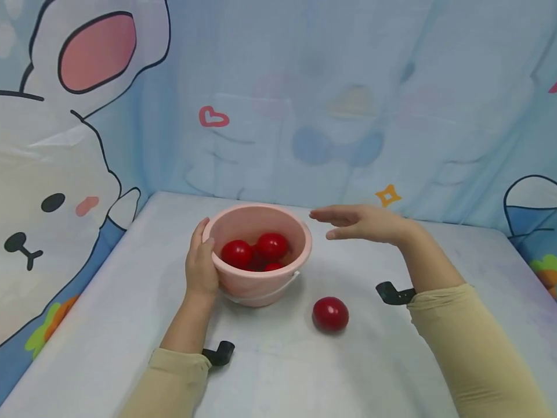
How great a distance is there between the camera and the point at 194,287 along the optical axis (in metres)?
0.46

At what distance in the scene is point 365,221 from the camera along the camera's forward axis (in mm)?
453

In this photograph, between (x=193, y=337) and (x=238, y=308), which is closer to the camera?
(x=193, y=337)

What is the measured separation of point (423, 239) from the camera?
41.1 centimetres

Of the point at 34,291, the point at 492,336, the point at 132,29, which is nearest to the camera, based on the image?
the point at 492,336

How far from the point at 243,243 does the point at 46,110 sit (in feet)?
1.31

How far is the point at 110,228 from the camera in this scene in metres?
0.62

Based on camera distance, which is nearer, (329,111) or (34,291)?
(34,291)

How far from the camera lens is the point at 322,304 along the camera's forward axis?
0.55m

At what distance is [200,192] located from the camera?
2.699 ft

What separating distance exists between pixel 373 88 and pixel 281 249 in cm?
39.5

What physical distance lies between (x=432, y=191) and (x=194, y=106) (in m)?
0.63

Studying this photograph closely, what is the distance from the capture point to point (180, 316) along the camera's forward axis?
0.44m

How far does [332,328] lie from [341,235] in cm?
21.5

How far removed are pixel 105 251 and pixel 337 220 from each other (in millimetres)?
505

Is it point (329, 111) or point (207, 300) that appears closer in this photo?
point (207, 300)

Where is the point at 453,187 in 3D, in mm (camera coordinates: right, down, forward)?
(439, -60, 728)

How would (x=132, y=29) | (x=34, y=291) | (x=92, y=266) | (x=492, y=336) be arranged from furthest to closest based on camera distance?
(x=92, y=266) → (x=132, y=29) → (x=34, y=291) → (x=492, y=336)

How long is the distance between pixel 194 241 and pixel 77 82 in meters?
0.32

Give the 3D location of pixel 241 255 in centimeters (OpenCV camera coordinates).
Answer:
(-7.8, 10.8, 58.8)

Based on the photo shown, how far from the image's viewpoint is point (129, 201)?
0.68 metres

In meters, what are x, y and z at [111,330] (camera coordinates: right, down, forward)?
(-0.301, 0.243, 0.504)

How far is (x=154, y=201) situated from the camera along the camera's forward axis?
78.1 cm
